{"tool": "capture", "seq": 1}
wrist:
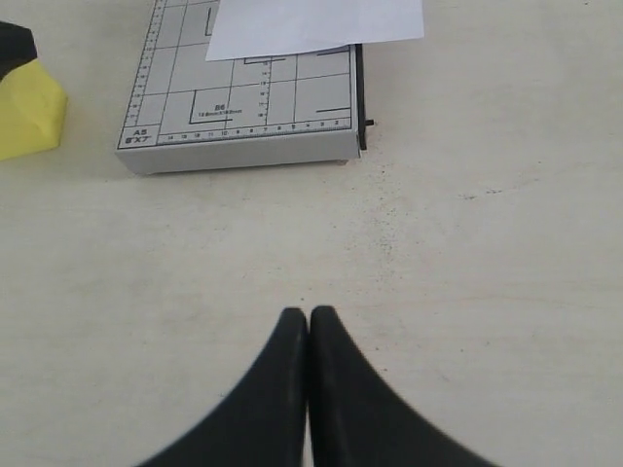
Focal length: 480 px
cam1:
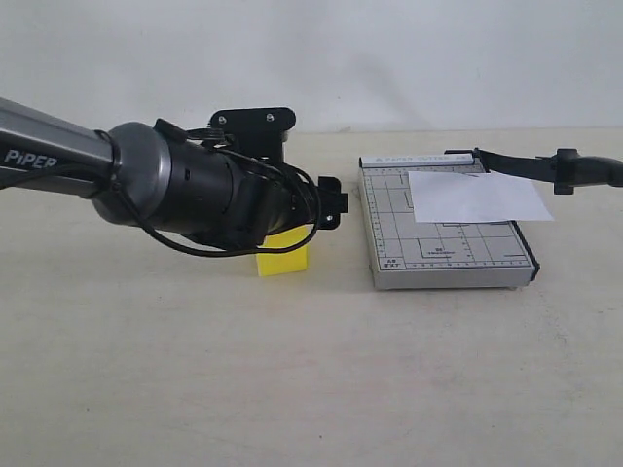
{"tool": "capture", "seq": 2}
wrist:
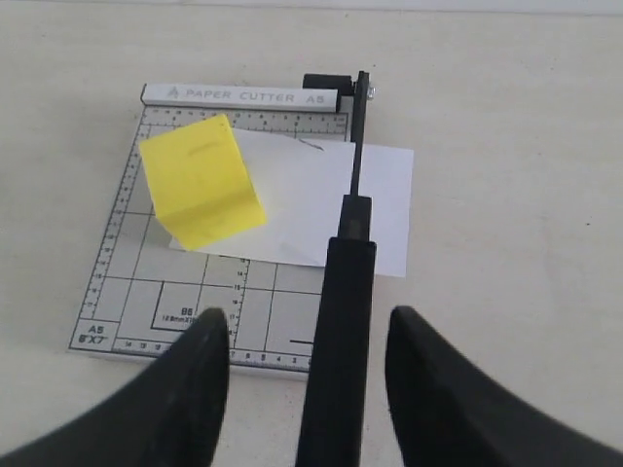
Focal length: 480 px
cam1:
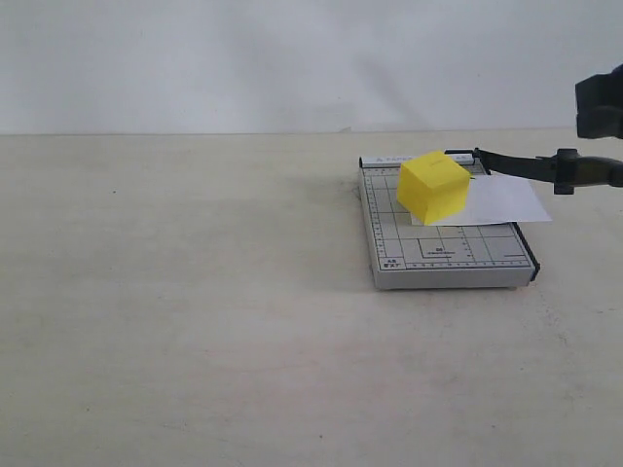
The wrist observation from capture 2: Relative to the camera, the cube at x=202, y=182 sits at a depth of 30 cm.
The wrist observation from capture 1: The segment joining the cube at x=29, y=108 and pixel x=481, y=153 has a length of 35 cm.
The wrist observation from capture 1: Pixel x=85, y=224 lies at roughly 37 cm from the camera.
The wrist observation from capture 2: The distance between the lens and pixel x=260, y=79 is 46 cm.
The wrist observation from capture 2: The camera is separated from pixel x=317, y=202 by 35 cm.
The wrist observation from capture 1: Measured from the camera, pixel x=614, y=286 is 28 cm away.
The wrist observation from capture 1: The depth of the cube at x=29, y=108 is 38 cm.
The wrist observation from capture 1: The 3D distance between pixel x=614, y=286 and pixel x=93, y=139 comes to 40 cm.
